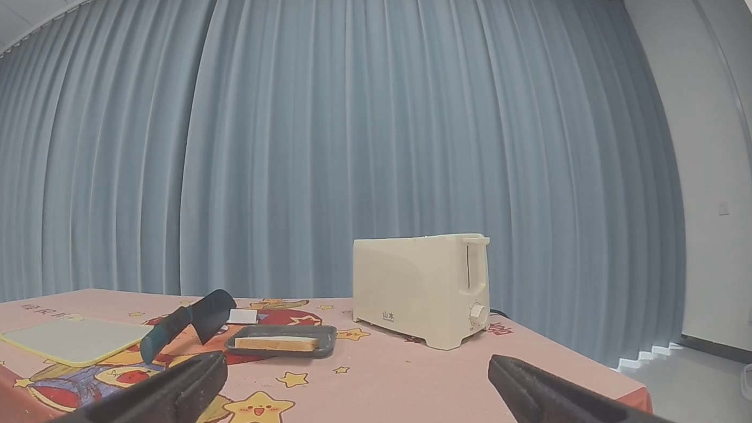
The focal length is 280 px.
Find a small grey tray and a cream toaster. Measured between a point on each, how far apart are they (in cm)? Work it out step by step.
Small grey tray: at (325, 333), depth: about 42.8 cm
Cream toaster: at (426, 288), depth: about 38.6 cm
Gap across the image: about 17.2 cm
Depth gap = 42.8 - 38.6 = 4.2 cm
Total distance = sqrt(gap across the image^2 + depth gap^2) = sqrt(17.2^2 + 4.2^2) = 17.7 cm
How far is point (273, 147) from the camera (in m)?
1.257
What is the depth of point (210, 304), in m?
0.426
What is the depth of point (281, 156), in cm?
125.5
